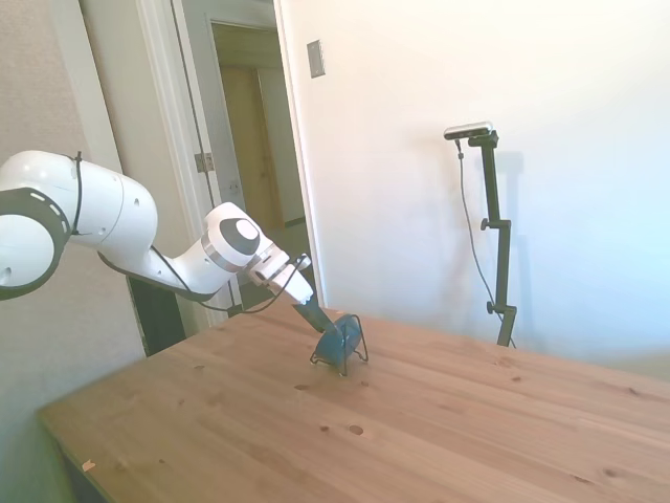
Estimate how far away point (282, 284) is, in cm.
78.9
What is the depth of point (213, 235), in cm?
74.6
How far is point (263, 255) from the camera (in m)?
0.838
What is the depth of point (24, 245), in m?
0.395
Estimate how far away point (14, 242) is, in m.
0.388
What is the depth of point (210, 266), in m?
0.752
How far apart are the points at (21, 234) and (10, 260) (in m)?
0.026
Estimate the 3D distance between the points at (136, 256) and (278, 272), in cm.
26.6
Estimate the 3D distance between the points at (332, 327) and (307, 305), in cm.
7.4
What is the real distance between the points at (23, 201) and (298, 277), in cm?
46.7
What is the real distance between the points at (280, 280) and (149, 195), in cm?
29.1
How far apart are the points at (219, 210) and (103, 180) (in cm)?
30.3
